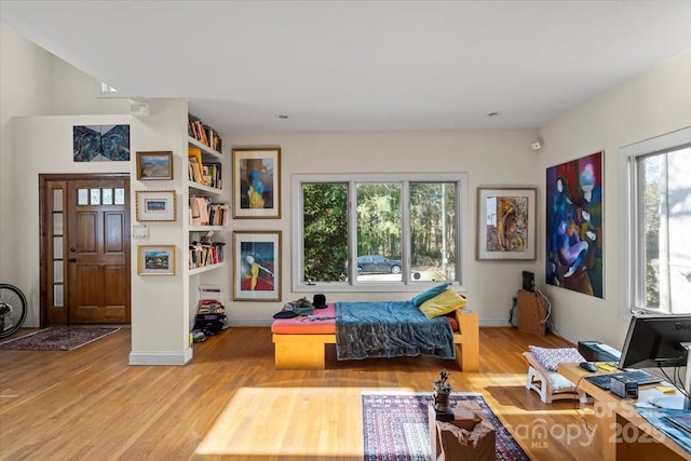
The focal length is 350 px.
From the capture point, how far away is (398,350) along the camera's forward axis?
3434mm

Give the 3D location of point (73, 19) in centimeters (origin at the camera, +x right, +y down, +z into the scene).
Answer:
(-174, -135, 222)

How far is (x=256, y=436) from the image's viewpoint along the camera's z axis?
2.29m

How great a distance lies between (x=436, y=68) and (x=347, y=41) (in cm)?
88

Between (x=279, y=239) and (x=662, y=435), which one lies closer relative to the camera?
(x=662, y=435)

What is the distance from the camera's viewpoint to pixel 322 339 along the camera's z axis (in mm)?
3432

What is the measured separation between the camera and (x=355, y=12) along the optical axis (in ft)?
6.95

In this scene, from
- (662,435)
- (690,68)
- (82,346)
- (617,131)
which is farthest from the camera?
(82,346)

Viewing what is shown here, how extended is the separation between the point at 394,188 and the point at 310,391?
297 cm

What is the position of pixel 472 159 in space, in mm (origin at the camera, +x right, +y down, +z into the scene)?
(1758, -988, 4793)

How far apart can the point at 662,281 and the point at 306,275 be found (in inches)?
151

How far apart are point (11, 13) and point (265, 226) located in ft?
10.4

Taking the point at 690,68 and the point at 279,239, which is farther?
the point at 279,239

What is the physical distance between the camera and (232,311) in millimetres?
4855

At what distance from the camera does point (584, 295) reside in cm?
380

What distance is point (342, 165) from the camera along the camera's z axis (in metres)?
4.83

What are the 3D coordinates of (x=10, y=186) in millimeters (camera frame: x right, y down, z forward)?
(-4744, -626, 4895)

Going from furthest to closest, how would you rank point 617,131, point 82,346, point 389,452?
point 82,346, point 617,131, point 389,452

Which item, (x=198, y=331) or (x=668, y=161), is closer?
(x=668, y=161)

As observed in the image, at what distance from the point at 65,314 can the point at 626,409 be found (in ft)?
20.8

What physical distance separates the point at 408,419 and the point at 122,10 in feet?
10.7

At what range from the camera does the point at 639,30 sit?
2346mm

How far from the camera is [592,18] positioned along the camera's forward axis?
2197 mm
